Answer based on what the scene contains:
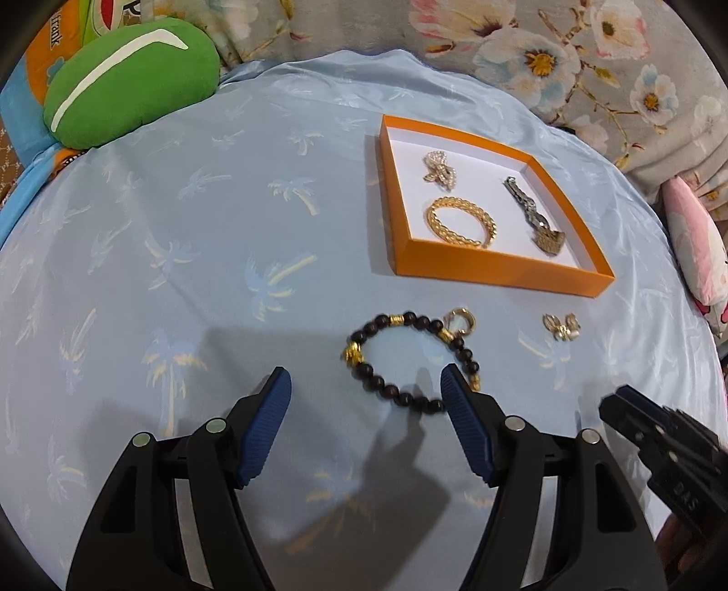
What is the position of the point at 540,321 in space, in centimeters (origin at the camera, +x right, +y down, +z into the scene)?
(12.7, 1.9, 17.2)

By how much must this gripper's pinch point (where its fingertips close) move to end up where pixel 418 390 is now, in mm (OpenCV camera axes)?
(28, 13, 4)

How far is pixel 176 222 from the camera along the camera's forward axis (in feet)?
0.560

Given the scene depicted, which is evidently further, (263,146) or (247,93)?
(247,93)

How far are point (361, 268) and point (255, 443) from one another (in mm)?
121

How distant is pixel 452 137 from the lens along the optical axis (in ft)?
0.915

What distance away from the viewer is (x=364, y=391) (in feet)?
0.426

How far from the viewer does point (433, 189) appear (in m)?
0.237

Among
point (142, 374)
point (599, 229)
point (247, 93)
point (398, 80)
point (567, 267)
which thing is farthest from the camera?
point (398, 80)

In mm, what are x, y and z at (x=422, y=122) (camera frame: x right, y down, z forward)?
(66, -194, 267)

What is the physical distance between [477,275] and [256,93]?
15.27 inches

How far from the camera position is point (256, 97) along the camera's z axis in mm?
297

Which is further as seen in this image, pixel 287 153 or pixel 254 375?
pixel 287 153

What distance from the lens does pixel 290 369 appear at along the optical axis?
13.0 centimetres

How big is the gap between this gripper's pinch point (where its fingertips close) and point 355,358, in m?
0.007

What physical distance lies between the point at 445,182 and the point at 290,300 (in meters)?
0.182

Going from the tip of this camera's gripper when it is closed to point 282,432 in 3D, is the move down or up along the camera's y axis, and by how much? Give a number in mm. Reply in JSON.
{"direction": "down", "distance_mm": 27}

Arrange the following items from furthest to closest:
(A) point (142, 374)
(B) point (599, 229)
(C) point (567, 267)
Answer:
(B) point (599, 229) > (C) point (567, 267) > (A) point (142, 374)

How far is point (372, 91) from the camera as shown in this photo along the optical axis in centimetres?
36.0

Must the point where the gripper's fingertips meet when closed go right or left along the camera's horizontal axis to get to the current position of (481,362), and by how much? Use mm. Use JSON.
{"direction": "right", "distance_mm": 68}

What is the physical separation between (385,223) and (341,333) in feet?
0.310

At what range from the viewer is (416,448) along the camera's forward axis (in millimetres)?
117

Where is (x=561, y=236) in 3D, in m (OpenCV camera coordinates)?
(0.183, -0.055, 0.209)

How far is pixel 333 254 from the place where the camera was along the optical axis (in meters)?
0.175

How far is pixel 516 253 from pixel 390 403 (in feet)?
0.543

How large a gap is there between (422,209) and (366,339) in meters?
0.126

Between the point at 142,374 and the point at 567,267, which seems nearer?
the point at 142,374
